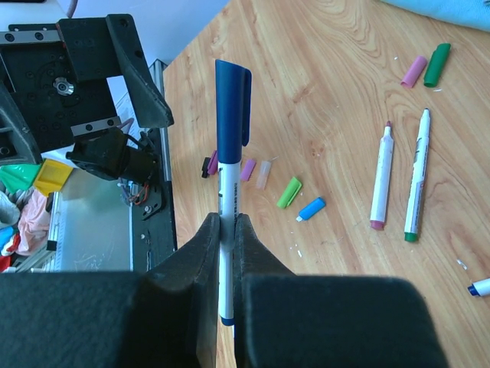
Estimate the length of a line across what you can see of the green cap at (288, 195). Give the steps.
Actual size ≈ 4.1 cm
Edges: (281, 208), (298, 179)
Size in pixels = √((298 - 281)² + (208 - 179)²) = 34 px
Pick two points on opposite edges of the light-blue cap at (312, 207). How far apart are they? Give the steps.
Actual size ≈ 4.2 cm
Edges: (296, 220), (324, 199)
Size in pixels = √((324 - 296)² + (220 - 199)²) = 35 px
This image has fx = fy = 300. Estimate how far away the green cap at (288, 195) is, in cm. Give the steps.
Depth = focal length × actual size / size in pixels = 300 × 4.1 / 34 = 36.2 cm
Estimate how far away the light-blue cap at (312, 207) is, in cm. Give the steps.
Depth = focal length × actual size / size in pixels = 300 × 4.2 / 35 = 36.0 cm
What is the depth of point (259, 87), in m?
0.464
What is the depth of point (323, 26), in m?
0.411
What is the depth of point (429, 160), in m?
0.278
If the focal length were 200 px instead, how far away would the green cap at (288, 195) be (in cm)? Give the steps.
Depth = focal length × actual size / size in pixels = 200 × 4.1 / 34 = 24.1 cm
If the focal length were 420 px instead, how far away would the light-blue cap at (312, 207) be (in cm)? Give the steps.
Depth = focal length × actual size / size in pixels = 420 × 4.2 / 35 = 50.4 cm
